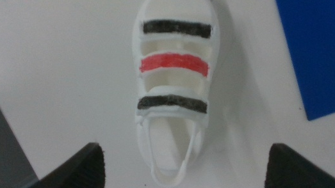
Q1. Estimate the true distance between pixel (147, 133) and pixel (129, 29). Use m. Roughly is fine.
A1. 0.08

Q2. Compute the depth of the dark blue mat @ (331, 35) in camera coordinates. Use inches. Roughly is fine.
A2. 8

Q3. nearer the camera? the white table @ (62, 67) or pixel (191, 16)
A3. pixel (191, 16)

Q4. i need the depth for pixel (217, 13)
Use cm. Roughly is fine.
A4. 19

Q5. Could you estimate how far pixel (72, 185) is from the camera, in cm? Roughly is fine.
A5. 8

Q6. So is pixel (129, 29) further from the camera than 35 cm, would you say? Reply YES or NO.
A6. NO

